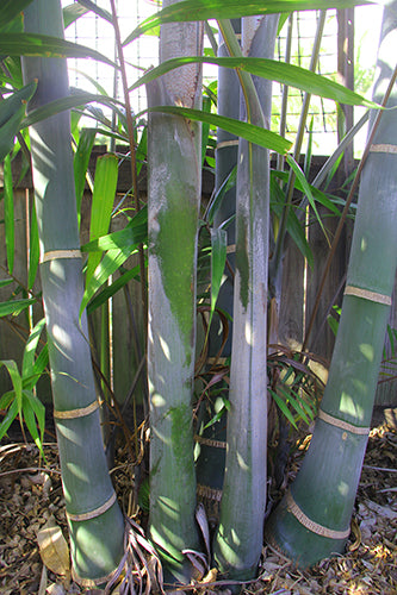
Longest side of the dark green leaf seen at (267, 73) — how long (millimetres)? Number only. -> 296
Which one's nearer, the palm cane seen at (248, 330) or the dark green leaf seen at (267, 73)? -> dark green leaf
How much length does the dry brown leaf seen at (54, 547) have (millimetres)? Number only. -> 99
